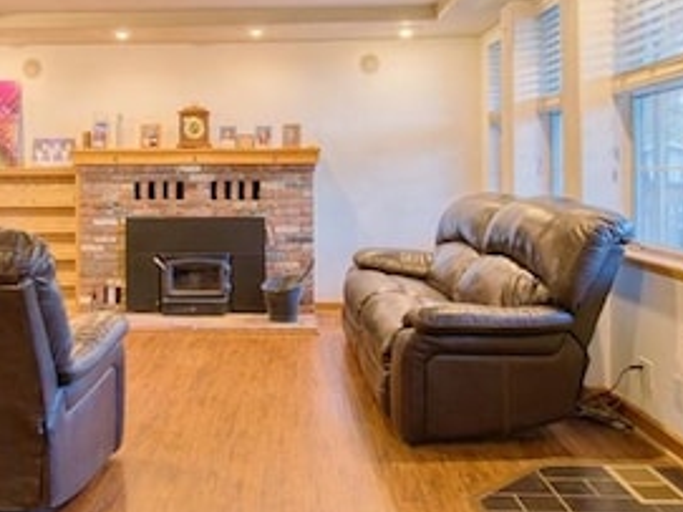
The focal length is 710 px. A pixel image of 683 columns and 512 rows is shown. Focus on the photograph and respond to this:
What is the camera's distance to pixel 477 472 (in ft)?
10.2

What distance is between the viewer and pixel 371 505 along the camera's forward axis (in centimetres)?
275

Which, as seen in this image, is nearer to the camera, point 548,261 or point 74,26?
point 548,261

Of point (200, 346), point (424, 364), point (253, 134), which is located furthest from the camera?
point (253, 134)

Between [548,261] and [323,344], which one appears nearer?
[548,261]

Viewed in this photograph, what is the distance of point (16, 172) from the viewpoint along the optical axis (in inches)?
232

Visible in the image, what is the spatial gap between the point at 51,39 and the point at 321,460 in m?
4.56

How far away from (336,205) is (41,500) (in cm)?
434

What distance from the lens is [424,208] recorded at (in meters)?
6.47

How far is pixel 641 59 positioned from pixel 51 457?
126 inches

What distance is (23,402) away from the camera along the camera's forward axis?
223 cm

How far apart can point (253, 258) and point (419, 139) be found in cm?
182

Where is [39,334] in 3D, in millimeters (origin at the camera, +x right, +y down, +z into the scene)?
(-970, 248, 2177)

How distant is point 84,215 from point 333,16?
8.86ft

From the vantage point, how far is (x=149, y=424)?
11.4 feet

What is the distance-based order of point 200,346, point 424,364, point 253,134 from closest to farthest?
point 424,364 < point 200,346 < point 253,134

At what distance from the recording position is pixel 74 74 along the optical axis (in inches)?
237

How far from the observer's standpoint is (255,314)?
19.7ft

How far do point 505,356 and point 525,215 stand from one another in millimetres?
921

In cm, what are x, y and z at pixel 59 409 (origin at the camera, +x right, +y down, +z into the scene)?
(-96, 52, 234)

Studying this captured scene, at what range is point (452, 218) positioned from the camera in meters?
5.13

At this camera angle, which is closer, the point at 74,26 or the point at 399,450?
the point at 399,450

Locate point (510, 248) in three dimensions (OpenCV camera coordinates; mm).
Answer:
(861, -60, 3957)
